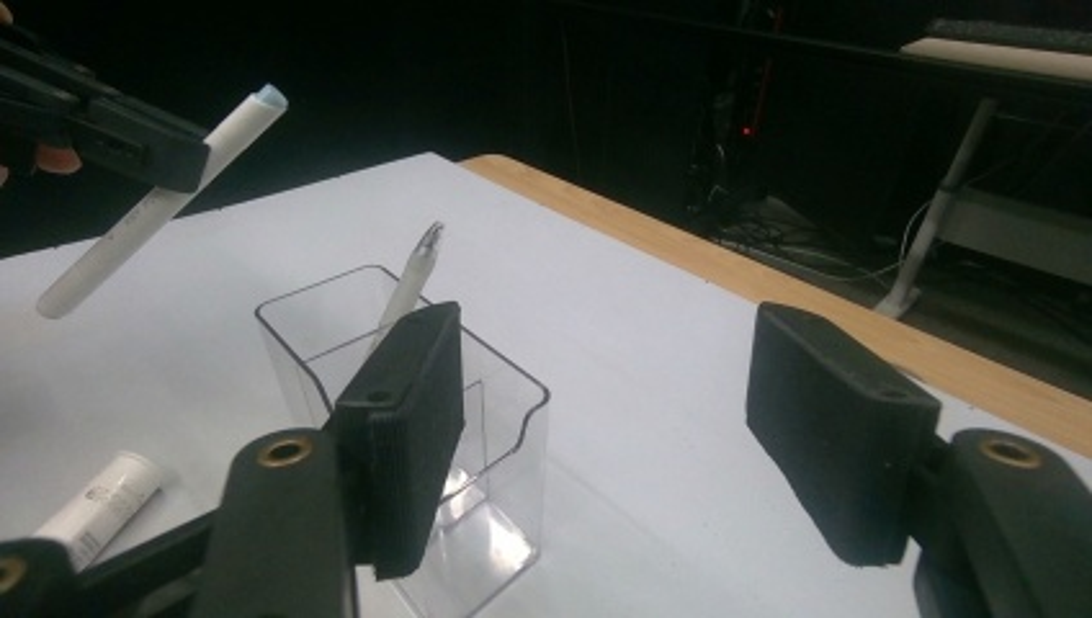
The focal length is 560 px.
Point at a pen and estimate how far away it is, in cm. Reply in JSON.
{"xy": [423, 258], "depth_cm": 24.1}
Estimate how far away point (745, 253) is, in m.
1.979
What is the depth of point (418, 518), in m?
0.075
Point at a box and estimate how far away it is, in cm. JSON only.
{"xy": [320, 320], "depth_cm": 26.5}
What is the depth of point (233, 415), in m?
0.324
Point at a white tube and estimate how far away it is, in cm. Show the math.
Pixel: (258, 109)
Endpoints: (45, 315), (276, 94)
Apparent size = sqrt((276 - 45)^2 + (315 - 94)^2) = 320 px
Actual size ≈ 14.2 cm
Depth = focal length * actual size / apparent size = 560 * 14.2 / 320 = 24.9 cm
